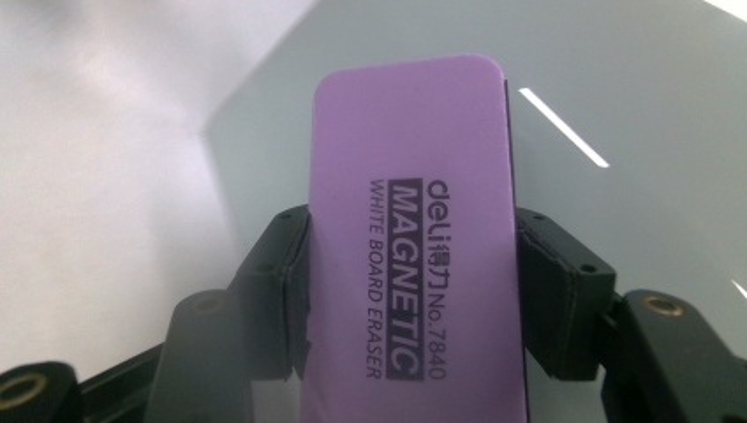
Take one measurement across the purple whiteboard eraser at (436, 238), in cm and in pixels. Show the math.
Physical size ≈ 4.3 cm
Opposite edges: (310, 238), (515, 238)
Size in pixels = 515 − 310 = 205 px
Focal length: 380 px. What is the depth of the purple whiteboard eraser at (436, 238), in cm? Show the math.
Distance from the camera = focal length × physical size ÷ size in pixels = 380 × 4.3 ÷ 205 = 8.0 cm
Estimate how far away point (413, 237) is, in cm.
8.0
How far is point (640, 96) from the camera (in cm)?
10.2
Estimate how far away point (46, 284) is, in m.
0.12
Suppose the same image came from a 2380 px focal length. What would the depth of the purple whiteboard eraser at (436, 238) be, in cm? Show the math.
Distance from the camera = focal length × physical size ÷ size in pixels = 2380 × 4.3 ÷ 205 = 49.9 cm
